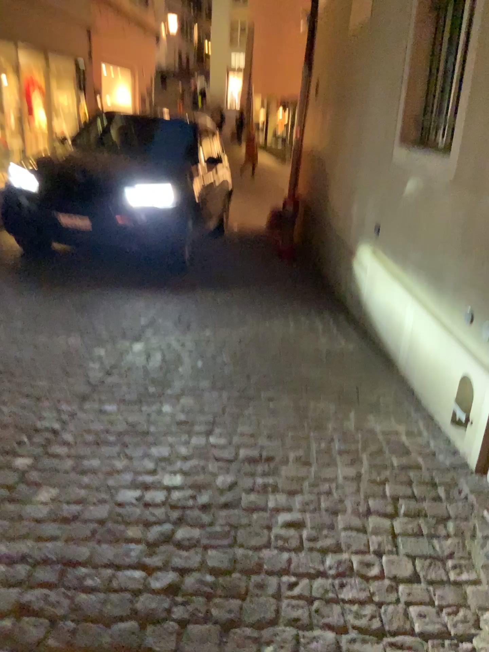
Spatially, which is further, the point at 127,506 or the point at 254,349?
the point at 254,349

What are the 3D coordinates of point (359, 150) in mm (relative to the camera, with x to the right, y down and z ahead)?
(1012, -1476, 4707)

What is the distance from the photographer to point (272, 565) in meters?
1.75

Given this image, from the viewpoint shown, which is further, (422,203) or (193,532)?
(422,203)

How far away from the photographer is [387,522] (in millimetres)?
1944

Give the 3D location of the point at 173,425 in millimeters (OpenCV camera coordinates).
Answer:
(-351, 531, 2680)

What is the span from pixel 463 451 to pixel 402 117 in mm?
2433

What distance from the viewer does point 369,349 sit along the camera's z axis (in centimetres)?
377

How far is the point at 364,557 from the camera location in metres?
1.77

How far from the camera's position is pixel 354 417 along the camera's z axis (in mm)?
2750

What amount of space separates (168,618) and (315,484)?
2.73 ft

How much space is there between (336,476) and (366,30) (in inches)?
154

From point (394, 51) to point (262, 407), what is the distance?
9.31 ft

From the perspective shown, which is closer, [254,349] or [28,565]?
[28,565]

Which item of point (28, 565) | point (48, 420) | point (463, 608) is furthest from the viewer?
point (48, 420)

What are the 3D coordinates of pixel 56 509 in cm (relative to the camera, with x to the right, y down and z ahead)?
(-71, 72, 204)

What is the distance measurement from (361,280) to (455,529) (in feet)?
8.63

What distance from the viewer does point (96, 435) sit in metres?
2.58

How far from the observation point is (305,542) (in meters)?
1.85

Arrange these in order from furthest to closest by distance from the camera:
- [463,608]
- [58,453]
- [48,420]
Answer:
[48,420] > [58,453] > [463,608]

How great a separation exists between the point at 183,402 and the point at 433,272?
150 cm

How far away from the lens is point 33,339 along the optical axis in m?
3.75

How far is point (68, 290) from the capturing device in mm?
4996
